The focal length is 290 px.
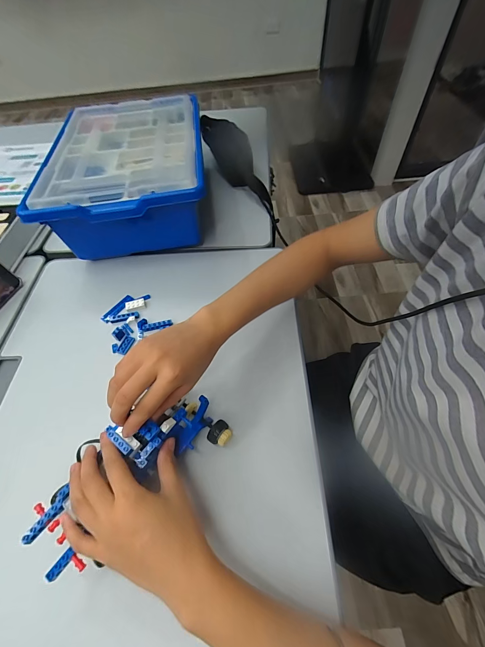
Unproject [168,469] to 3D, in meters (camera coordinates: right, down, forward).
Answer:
(-0.076, 0.150, 0.295)

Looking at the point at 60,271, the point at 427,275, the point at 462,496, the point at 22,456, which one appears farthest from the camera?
the point at 60,271

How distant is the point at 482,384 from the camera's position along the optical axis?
0.261 m

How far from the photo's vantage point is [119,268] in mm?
564

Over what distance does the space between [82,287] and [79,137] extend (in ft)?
1.022

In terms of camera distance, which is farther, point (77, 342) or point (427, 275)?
point (77, 342)

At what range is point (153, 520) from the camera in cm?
24.5

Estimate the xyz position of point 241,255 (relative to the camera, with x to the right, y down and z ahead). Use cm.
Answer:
(-0.1, -13.6, 57.5)

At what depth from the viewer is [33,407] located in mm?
429

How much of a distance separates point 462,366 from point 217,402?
0.933ft

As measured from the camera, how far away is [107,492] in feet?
0.835

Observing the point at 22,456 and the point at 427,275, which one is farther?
the point at 22,456

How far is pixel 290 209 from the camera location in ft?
5.152

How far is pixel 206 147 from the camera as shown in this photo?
71.5 centimetres

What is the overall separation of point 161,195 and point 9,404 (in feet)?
1.269

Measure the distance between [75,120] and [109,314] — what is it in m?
0.449

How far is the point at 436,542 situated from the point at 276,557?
0.169 meters

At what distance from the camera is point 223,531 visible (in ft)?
1.040

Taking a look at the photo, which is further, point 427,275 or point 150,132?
point 150,132

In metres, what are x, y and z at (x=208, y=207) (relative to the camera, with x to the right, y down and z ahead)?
(-0.073, -0.247, 0.613)

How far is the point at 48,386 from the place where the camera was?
0.449m

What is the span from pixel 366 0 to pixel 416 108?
0.669 meters

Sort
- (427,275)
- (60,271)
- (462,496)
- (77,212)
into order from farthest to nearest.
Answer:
1. (60,271)
2. (77,212)
3. (427,275)
4. (462,496)
